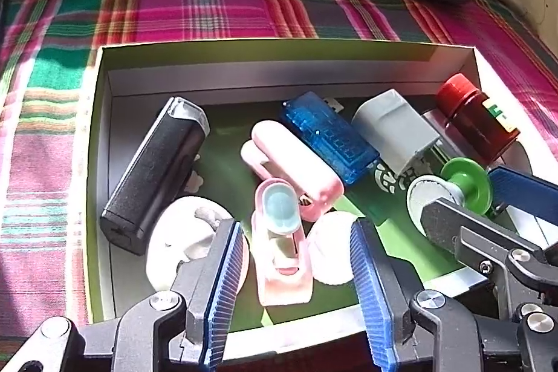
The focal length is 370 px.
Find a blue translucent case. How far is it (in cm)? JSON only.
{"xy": [331, 139], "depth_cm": 18.3}
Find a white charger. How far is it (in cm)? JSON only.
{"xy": [395, 130], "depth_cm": 18.8}
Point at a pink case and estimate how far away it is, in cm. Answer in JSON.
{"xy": [295, 166], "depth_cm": 15.6}
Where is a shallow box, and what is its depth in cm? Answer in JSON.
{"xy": [283, 53], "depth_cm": 20.1}
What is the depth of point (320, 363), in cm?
12.7
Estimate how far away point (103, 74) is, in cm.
16.4
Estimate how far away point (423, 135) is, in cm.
19.2
